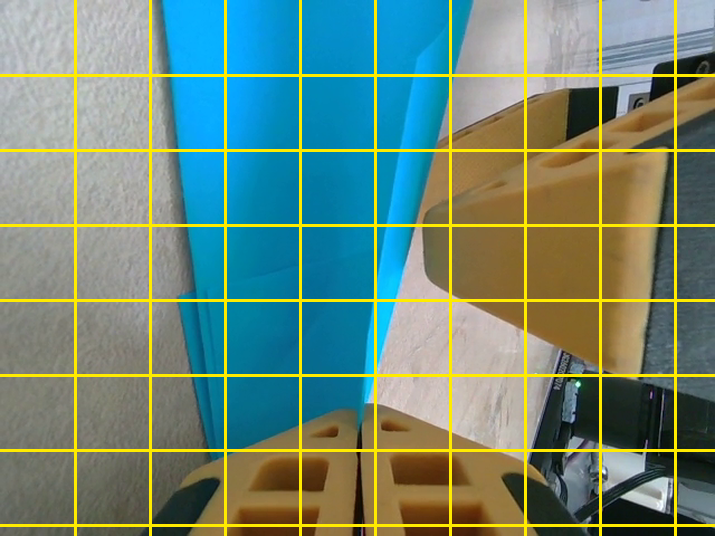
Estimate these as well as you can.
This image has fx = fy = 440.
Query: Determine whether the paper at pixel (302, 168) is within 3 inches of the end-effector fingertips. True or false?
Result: true
